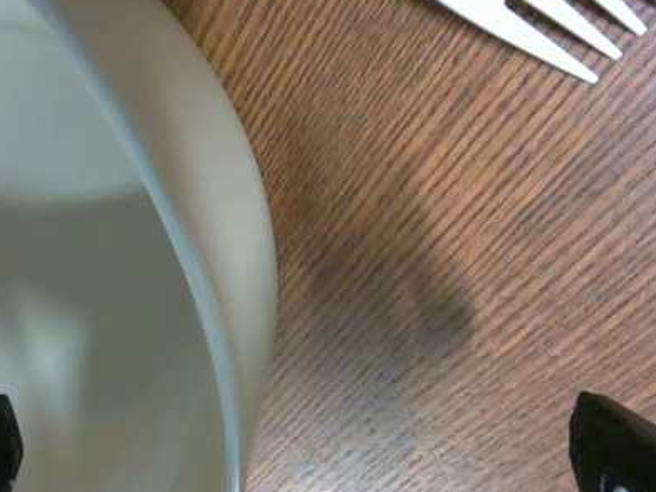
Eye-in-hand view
Question: Give me the depth of point <546, 26>.
Answer: 9.8 centimeters

Question: Compute the depth of point <364, 432> in camera coordinates.
Answer: 14.9 centimeters

Question: Which sits in front relative to the camera, point <239, 387> or point <549, 193>?
Answer: point <239, 387>

Question: How far into the scene is point <542, 46>, counting from the camera?
Answer: 9.6 centimeters

Question: What depth does the camera see point <458, 157> at?
Answer: 11.4 centimeters

Question: Is the separation between point <480, 158> and the camera under 21 centimeters?
Answer: yes

